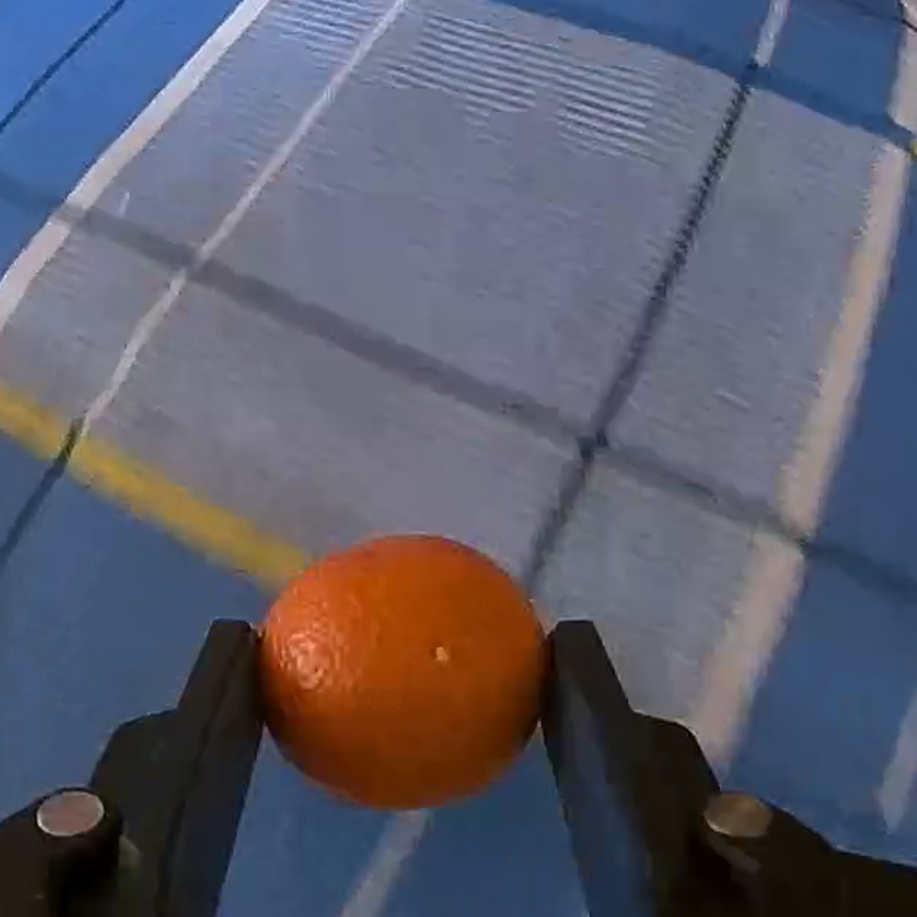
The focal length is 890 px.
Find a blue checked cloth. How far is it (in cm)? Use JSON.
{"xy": [157, 227], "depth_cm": 19.4}
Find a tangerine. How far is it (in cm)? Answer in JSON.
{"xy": [399, 652], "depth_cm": 10.5}
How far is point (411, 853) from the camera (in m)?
0.14
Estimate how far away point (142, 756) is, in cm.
8.9
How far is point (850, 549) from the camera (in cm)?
15.1
